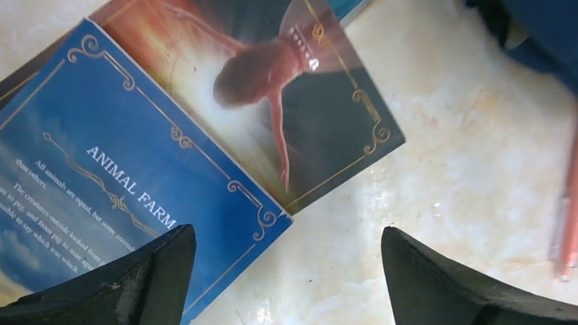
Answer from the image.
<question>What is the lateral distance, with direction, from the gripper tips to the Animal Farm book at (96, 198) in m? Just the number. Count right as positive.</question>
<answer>-0.099</answer>
